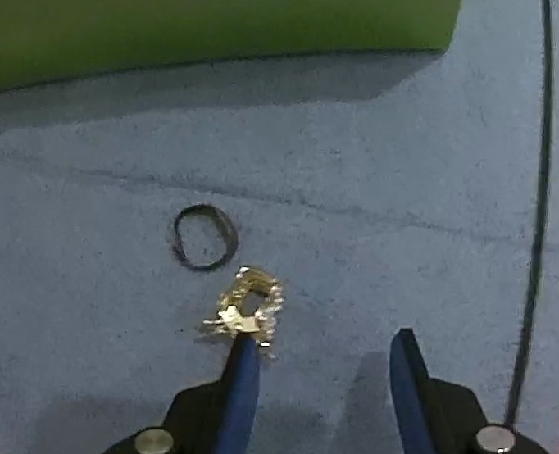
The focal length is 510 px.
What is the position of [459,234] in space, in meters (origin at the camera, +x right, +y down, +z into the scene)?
(0.053, 0.002, 0.143)

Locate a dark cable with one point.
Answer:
(547, 94)

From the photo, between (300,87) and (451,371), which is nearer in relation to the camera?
(451,371)

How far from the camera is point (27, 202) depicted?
0.170 meters

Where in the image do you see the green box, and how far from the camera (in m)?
(139, 11), 0.137 m

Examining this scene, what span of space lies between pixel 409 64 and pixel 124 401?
14.3cm

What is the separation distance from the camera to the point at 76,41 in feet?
0.496

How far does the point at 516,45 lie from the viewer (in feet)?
0.501

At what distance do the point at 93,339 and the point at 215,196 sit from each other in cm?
6.2

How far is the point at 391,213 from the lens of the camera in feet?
0.484

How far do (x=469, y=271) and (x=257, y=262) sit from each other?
6.3 cm

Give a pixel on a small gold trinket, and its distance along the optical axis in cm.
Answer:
(247,304), 14.8 cm

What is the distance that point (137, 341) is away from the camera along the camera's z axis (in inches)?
5.98

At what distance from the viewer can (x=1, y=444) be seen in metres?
0.152

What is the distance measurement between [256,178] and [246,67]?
0.132ft

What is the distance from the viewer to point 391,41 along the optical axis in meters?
0.151

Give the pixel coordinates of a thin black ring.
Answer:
(203, 237)

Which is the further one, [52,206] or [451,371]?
[52,206]

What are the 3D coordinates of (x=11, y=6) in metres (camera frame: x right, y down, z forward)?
(-0.083, -0.066, 0.128)

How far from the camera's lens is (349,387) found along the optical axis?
13.9 centimetres
